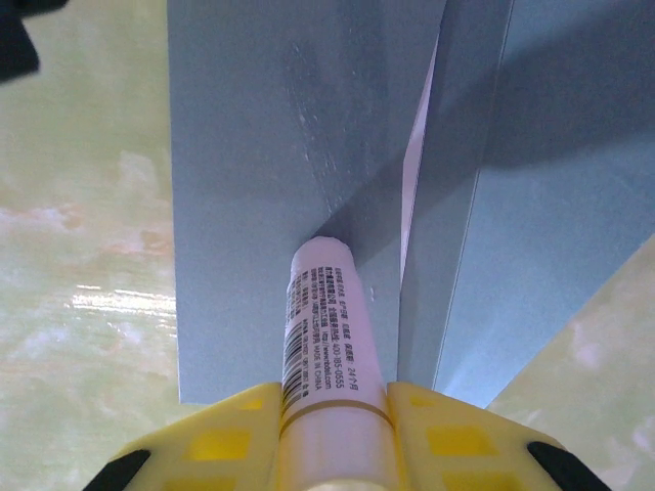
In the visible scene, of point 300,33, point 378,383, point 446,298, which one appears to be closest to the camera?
point 378,383

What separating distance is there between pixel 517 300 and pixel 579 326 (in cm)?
3.4

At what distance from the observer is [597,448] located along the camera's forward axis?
0.193 meters

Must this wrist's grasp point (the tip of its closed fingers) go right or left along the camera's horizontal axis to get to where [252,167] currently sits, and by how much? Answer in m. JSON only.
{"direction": "left", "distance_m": 0.029}

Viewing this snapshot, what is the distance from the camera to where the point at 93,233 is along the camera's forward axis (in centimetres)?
14.8

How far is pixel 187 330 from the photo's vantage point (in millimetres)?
163

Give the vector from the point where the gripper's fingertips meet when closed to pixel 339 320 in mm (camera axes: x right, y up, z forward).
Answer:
(0, 18, 6)

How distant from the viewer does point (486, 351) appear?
0.561ft

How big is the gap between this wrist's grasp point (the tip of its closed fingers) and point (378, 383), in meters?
0.013

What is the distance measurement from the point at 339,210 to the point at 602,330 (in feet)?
0.419

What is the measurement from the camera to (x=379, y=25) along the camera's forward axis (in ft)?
0.420

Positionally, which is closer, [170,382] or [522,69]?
[522,69]

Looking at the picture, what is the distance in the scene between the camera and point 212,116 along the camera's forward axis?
136 millimetres

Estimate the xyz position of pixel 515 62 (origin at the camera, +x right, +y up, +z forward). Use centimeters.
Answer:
(6.2, 6.1, 13.2)

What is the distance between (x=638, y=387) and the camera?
0.182 metres

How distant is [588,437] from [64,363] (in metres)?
0.242

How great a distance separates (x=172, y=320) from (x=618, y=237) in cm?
18.0

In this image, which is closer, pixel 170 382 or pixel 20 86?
pixel 20 86

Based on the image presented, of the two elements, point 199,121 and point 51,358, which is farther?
point 51,358

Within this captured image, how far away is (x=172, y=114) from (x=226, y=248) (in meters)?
0.051

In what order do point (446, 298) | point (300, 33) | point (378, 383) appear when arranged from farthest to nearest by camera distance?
1. point (446, 298)
2. point (300, 33)
3. point (378, 383)

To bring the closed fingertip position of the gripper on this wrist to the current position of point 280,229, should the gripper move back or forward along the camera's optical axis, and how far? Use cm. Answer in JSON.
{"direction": "forward", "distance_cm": 5.6}

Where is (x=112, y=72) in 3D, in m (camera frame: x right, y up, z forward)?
(-0.072, 0.058, 0.130)

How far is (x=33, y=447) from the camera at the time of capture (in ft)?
0.589

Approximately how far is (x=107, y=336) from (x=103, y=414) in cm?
4.1

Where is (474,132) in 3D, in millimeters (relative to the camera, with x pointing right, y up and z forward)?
(50, 40, 139)

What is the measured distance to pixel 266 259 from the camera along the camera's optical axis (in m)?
0.152
